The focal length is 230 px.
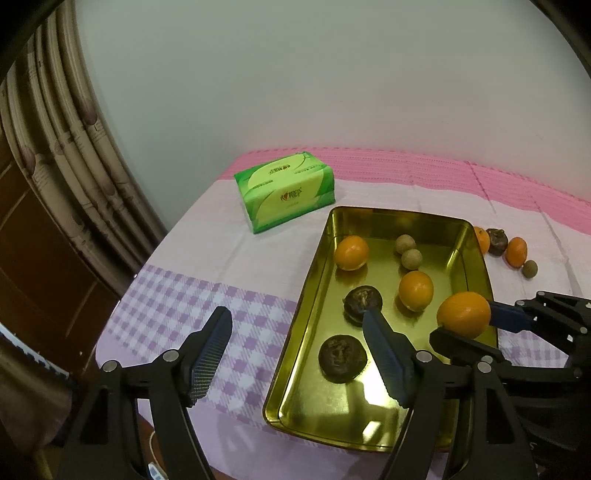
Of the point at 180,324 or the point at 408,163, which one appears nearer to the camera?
the point at 180,324

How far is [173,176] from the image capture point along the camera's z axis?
735 millimetres

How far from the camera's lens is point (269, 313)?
23.4cm

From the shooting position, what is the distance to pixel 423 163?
0.39m

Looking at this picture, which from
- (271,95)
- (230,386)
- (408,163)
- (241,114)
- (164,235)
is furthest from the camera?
(164,235)

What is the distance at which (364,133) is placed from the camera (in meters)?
0.44

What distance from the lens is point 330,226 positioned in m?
0.26

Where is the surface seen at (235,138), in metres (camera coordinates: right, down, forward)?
(-0.165, -0.303, 0.550)

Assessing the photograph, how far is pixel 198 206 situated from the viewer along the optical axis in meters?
0.42

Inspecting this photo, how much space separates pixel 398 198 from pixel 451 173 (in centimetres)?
16.4

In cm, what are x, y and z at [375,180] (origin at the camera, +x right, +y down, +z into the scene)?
(13.9, -12.2, 36.9)

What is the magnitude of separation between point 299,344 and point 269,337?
0.125ft

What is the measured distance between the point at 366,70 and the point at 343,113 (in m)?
0.11

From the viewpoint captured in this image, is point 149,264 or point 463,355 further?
point 149,264

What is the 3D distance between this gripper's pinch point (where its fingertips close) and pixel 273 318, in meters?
0.11

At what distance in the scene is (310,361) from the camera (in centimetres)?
19.2

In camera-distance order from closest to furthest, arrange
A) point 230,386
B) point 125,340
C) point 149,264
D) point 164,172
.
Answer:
point 230,386 → point 125,340 → point 149,264 → point 164,172

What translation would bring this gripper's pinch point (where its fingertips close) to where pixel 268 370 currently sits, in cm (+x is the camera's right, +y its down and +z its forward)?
(-2.6, 7.8, 6.2)

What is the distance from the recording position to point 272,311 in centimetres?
23.5

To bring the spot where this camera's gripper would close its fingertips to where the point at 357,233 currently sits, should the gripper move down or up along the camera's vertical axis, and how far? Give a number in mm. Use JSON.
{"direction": "up", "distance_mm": 56}

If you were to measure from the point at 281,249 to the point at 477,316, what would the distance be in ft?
0.78

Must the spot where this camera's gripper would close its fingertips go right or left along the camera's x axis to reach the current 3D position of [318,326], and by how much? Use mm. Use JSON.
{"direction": "right", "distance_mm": 22}

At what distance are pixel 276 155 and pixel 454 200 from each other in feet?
1.31

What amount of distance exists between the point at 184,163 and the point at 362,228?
0.67 metres

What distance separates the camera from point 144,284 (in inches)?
11.78

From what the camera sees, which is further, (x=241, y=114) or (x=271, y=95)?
(x=241, y=114)

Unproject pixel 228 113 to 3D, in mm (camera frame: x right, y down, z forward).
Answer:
(-176, -355, 494)
